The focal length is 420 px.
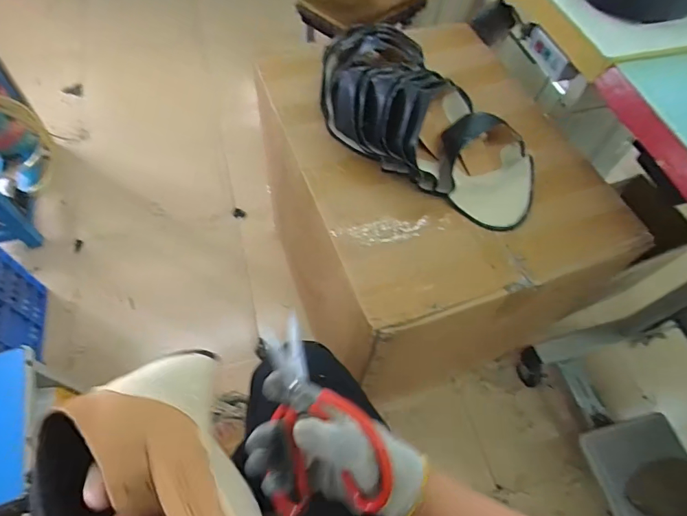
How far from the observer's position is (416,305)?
1.900 ft

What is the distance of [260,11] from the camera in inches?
79.15

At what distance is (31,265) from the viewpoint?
4.009ft

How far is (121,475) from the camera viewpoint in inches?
8.09

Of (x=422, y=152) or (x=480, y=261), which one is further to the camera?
(x=422, y=152)

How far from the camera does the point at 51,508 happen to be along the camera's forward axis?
19.9 cm

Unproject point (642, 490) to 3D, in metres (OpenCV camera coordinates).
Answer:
(0.667, 0.518, 0.934)

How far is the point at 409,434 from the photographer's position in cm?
105.2

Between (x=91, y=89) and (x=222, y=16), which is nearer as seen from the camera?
(x=91, y=89)

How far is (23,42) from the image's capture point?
165.9 cm

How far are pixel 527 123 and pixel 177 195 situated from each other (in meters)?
1.105

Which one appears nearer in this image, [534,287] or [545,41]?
[534,287]

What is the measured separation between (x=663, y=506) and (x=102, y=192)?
1.740 metres

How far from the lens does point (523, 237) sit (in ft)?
2.173

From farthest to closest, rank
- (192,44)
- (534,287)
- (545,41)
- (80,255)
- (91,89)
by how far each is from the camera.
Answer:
(192,44)
(91,89)
(80,255)
(545,41)
(534,287)

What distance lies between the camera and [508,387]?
111.9 cm

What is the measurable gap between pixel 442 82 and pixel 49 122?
1.509 meters

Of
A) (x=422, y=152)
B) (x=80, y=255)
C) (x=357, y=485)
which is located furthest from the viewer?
(x=80, y=255)

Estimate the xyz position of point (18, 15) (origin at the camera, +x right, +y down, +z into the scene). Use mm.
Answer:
(-1333, -992, 1712)

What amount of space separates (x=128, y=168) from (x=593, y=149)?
144.6cm

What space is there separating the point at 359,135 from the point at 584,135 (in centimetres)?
77.2

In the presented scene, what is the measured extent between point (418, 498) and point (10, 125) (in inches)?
60.86

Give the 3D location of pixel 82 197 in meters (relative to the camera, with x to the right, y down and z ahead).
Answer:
(-0.849, -0.195, 1.357)
